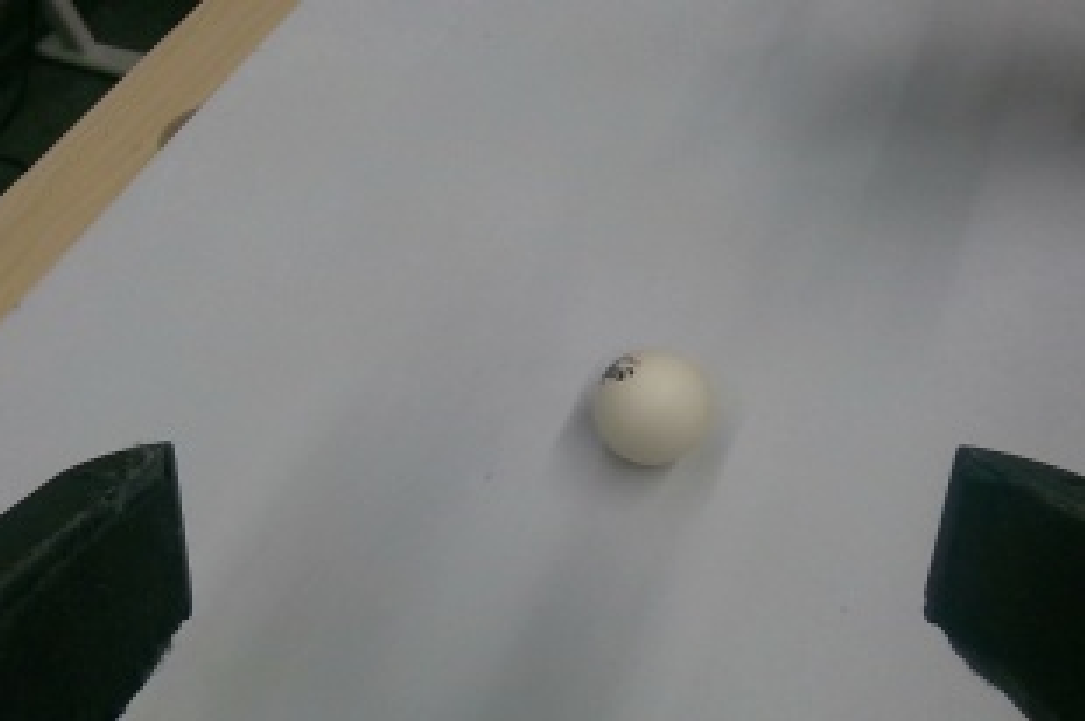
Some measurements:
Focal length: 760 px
What's the minimum gripper opening that fits around the white ball?
Answer: 39 millimeters
